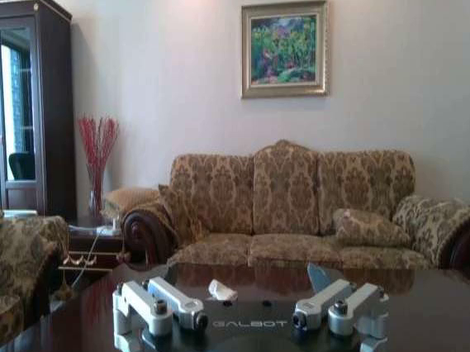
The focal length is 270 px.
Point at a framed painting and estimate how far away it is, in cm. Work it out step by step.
Location: (284, 61)
Opposite edges: (242, 48), (327, 48)
Apparent size = 327 - 242 = 85 px
Actual size ≈ 77.0 cm
Depth = focal length · actual size / apparent size = 270 · 77.0 / 85 = 244.6 cm
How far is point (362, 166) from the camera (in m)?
2.126
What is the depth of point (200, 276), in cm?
115.5
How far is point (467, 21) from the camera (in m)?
2.251
